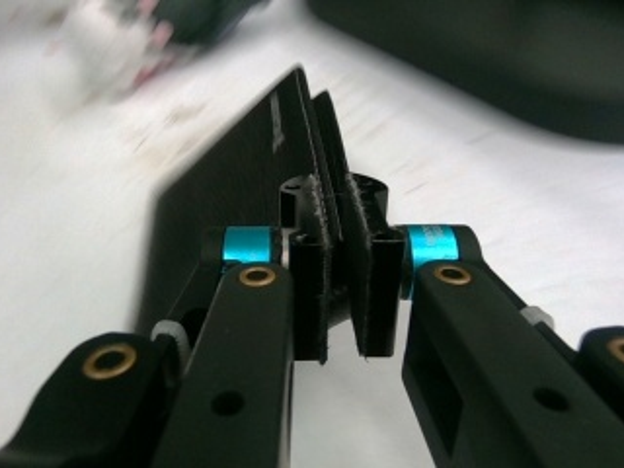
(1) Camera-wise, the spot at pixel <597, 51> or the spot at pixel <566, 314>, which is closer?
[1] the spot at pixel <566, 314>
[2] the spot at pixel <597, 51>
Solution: [1] the spot at pixel <566, 314>
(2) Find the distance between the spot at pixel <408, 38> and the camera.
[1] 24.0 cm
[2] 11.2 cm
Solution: [1] 24.0 cm
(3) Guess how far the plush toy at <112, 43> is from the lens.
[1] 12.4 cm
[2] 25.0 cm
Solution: [2] 25.0 cm
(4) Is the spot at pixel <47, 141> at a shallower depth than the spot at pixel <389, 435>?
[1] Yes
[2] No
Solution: [2] No
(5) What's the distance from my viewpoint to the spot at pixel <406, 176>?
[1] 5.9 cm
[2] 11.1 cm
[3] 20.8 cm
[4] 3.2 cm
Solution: [3] 20.8 cm
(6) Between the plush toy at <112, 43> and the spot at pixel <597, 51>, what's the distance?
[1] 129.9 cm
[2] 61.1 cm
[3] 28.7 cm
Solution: [3] 28.7 cm
